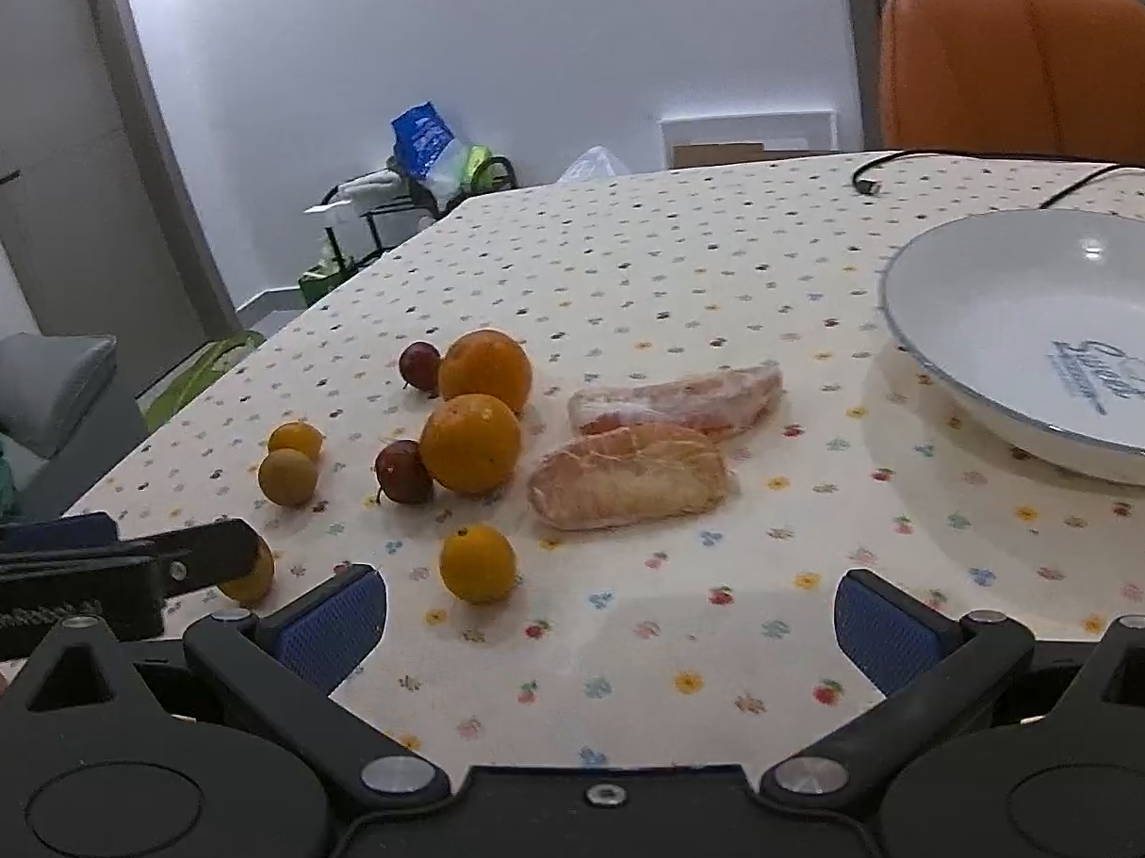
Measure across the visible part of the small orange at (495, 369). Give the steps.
Physical size ≈ 4.0 cm
Opposite edges: (443, 359), (532, 377)
Size in the image = √((532 - 443)² + (377 - 359)²) = 91 px
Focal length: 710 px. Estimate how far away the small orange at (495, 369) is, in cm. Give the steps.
Depth = focal length · physical size / size in the image = 710 · 4.0 / 91 = 31.2 cm
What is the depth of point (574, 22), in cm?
166.2
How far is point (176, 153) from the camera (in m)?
2.23
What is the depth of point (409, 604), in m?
0.23
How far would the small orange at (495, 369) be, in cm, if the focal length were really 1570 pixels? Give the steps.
Depth = focal length · physical size / size in the image = 1570 · 4.0 / 91 = 69.0 cm
